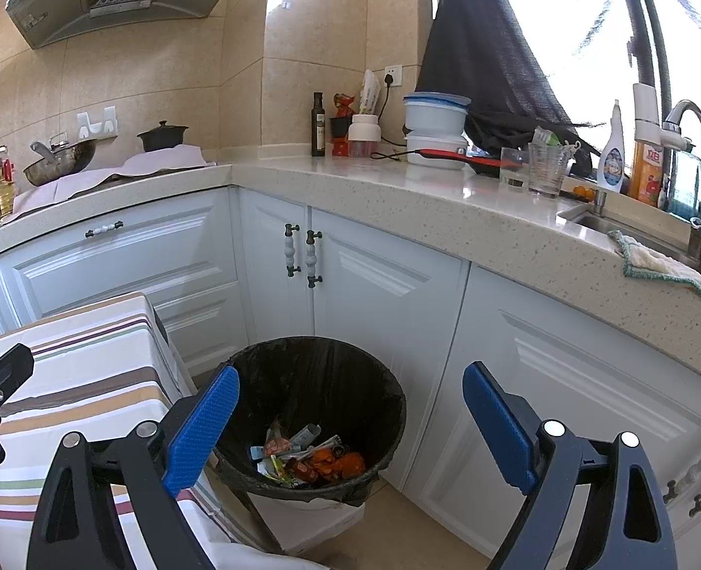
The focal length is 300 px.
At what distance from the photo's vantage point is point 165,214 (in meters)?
0.720

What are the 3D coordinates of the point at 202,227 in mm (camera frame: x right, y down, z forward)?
(-441, -171, 814)

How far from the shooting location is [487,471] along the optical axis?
392 mm

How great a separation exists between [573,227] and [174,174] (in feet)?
2.857

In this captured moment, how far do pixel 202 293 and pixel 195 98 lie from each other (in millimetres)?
909

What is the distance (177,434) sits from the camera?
6.8cm

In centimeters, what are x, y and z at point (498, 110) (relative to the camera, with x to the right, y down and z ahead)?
(46.1, -54.7, 75.0)

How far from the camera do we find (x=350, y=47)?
91.9 centimetres

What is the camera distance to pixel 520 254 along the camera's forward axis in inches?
10.26

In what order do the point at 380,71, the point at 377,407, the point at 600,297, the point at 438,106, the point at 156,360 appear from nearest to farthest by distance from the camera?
the point at 600,297 < the point at 156,360 < the point at 377,407 < the point at 438,106 < the point at 380,71

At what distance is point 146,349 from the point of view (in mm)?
332

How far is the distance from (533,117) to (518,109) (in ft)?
0.186

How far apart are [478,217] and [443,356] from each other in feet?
0.709

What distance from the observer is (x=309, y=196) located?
1.693 feet

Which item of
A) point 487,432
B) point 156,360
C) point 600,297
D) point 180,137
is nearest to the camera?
point 487,432

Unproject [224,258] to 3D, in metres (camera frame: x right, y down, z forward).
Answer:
(-0.400, -0.084, 0.901)

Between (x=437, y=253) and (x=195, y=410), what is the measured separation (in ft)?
1.139

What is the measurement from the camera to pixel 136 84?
0.833 metres

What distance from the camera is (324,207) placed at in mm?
490

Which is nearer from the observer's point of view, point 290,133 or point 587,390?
point 587,390

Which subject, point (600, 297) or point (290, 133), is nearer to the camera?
point (600, 297)

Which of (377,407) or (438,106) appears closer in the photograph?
(377,407)

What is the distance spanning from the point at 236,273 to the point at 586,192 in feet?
3.358
